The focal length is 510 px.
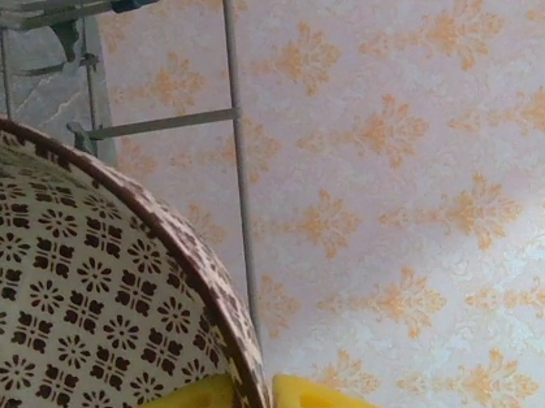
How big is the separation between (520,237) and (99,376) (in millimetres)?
358

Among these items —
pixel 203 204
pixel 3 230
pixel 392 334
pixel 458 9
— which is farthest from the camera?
pixel 203 204

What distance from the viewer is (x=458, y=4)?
0.392 metres

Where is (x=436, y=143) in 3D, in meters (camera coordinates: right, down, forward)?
(0.130, -0.048, 0.409)

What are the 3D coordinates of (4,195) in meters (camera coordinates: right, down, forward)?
(-0.062, -0.002, 0.115)

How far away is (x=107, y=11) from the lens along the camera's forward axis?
0.821 ft

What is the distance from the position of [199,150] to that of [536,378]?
1.121ft

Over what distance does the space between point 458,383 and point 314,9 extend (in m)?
0.334

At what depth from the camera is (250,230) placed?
1.510 feet

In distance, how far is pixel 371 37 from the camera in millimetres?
414

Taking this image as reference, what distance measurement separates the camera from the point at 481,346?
0.416 meters

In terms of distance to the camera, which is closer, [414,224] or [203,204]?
[414,224]

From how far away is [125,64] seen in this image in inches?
18.91

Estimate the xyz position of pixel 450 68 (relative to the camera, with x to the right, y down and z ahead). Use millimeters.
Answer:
(138, -106, 399)

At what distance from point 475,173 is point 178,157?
258 mm

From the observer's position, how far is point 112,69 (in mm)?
484

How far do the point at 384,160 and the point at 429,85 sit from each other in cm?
6.9

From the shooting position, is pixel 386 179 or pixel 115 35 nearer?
pixel 386 179

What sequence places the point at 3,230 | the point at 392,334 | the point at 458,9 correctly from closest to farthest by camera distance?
the point at 3,230 < the point at 458,9 < the point at 392,334

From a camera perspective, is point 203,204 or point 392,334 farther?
point 203,204

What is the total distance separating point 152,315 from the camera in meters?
0.125

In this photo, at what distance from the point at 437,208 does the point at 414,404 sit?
17.1cm

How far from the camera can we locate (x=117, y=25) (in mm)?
478
